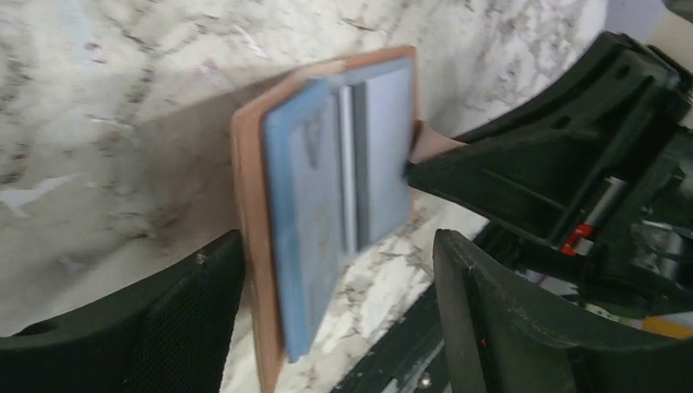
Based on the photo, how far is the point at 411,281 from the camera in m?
0.32

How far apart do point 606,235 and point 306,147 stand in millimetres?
160

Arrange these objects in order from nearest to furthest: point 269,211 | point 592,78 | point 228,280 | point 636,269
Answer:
point 228,280
point 269,211
point 592,78
point 636,269

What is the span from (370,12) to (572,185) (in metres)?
0.13

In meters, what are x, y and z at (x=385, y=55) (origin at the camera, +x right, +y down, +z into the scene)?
(0.020, -0.070, 0.233)

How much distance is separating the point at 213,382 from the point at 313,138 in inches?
3.45

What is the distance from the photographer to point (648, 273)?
361mm

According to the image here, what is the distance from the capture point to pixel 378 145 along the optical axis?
0.762ft

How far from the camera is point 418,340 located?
35.2cm

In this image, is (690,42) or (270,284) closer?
(270,284)

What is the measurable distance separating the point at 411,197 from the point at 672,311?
24.9 centimetres

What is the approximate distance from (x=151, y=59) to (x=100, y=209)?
4.9 centimetres

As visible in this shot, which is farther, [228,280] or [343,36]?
[343,36]

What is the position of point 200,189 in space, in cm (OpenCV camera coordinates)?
(-5.3, -0.3, 17.3)

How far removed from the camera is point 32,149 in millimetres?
129

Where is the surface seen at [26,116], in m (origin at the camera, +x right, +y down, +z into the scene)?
(-0.084, -0.021, 0.126)

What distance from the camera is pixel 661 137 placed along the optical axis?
0.20 metres

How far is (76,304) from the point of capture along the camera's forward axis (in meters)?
0.15

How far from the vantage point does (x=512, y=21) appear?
0.35 metres

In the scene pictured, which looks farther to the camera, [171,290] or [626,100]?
[626,100]

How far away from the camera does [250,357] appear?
0.22 m

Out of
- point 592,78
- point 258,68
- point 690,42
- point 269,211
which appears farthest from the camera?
point 592,78

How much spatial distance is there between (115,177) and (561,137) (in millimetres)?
185
